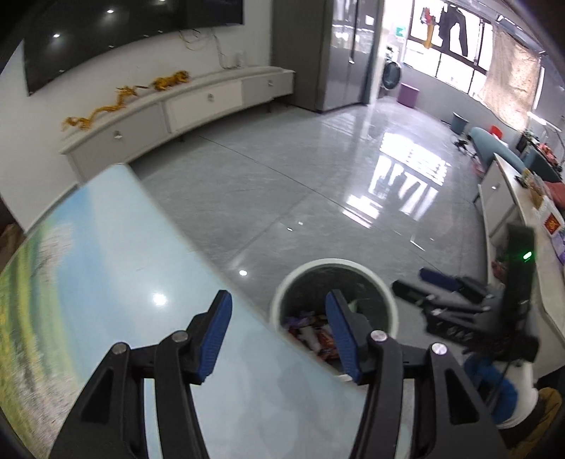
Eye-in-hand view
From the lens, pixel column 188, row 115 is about 110.8 cm away.
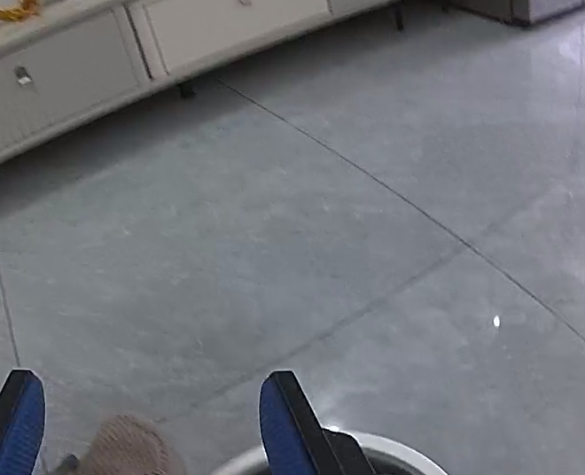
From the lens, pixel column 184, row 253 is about 105.0 cm away.
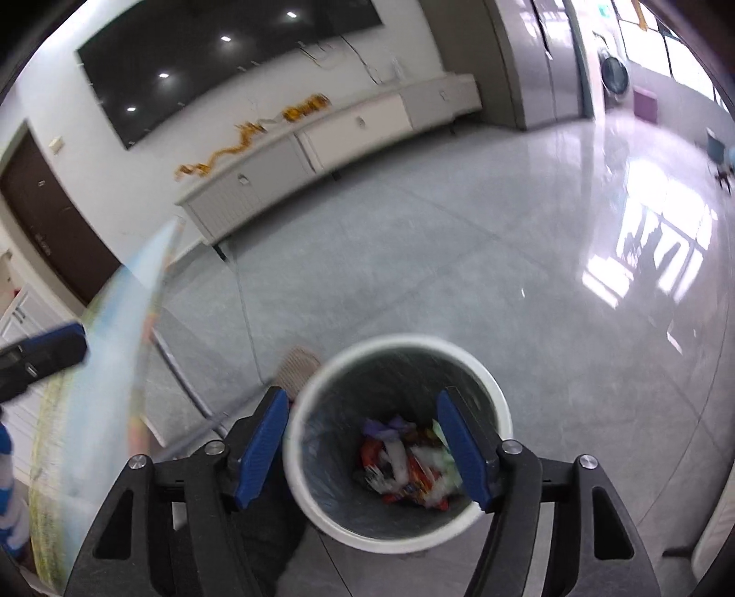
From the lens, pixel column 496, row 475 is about 6.5 cm away.
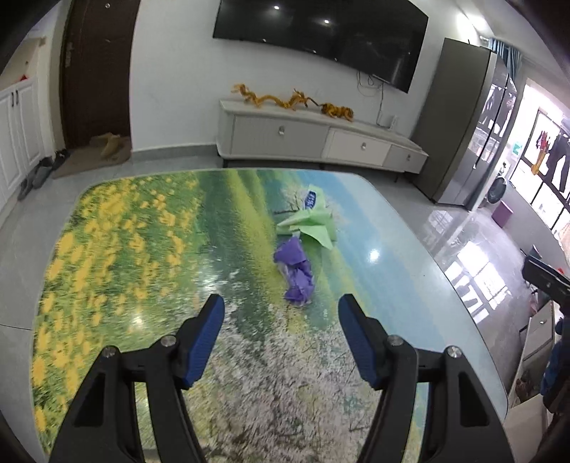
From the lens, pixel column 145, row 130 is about 106.2 cm away.
